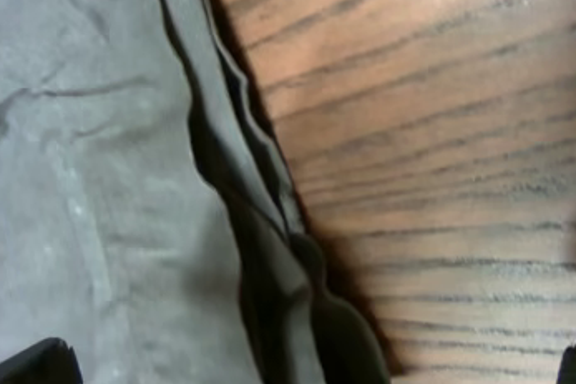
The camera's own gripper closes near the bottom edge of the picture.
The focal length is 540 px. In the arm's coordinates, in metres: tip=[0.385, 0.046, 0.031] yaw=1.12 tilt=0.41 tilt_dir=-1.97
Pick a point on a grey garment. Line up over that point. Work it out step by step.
Grey garment: pixel (43, 188)
Spot straight below the gripper: (385, 252)
Gap right in the image ≈ -0.105 m
Gap up in the image ≈ -0.002 m
Image right, in the arm's axes = (cos(yaw), sin(yaw)) = (cos(1.12), sin(1.12)) = (0.436, 0.900)
Image up, in the arm's axes = (-sin(yaw), cos(yaw)) = (-0.900, 0.436)
Move = gap right · image right + gap up · image up = -0.105 · (0.436, 0.900) + (-0.002) · (-0.900, 0.436) = (-0.044, -0.095) m
Target = tip + move = (0.385, 0.046) + (-0.044, -0.095) = (0.341, -0.049) m
Distance to move = √((-0.044)² + (-0.095)²) = 0.105 m
Already lined up (within 0.02 m)? 0.105 ≥ 0.02, so no
